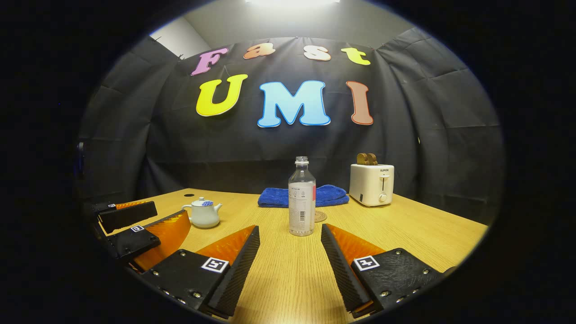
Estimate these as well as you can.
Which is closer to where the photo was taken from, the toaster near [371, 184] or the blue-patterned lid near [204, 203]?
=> It looks like the blue-patterned lid is nearer.
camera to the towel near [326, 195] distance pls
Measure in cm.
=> Maybe 53.0cm.
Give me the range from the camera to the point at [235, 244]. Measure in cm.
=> I'd estimate 9.9cm.
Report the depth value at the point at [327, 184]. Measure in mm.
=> About 683mm from the camera.
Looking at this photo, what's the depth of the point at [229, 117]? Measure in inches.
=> Somewhere near 26.7in.
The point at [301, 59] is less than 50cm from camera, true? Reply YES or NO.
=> NO
